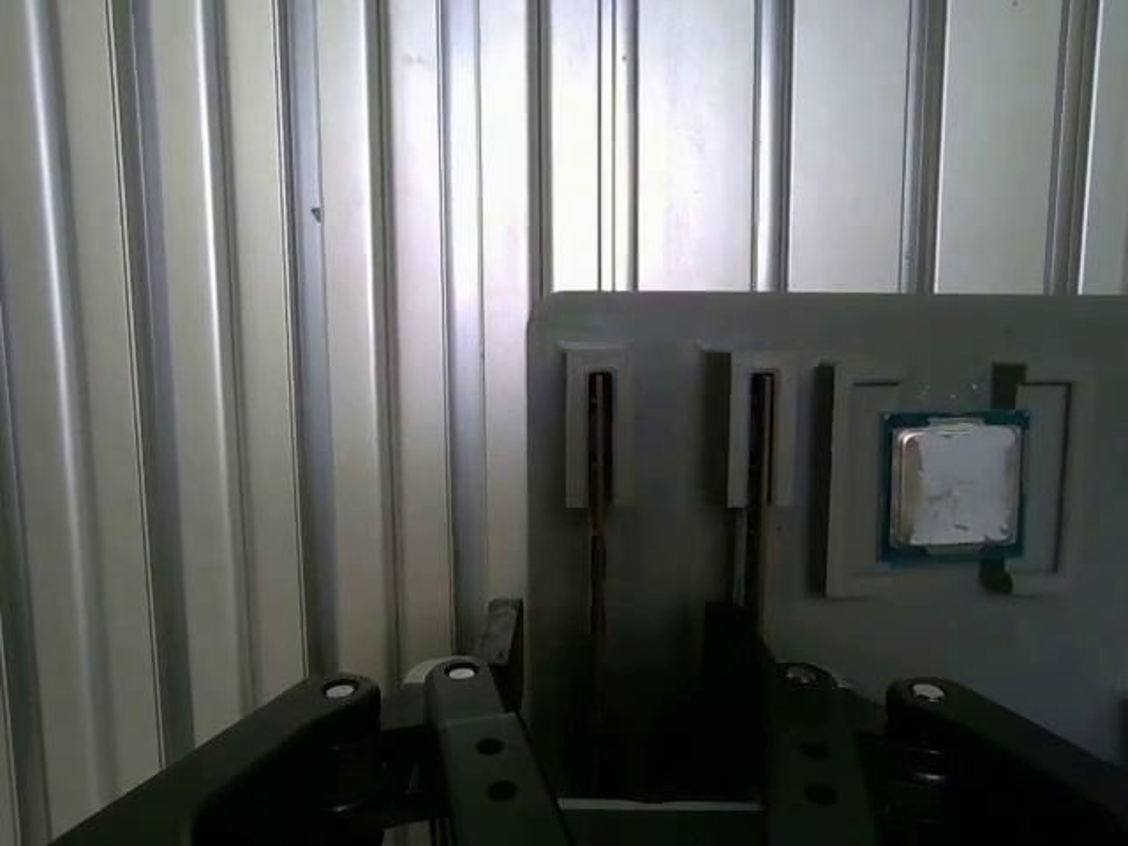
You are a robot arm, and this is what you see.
After the wrist spins the camera 180 degrees about its viewing axis, where does the square silver processor chip @ (x=957, y=467) appear, right or left?
=> left
Would you be wrong to say the square silver processor chip @ (x=957, y=467) is in neither the centre nor the right of the picture?
=> yes
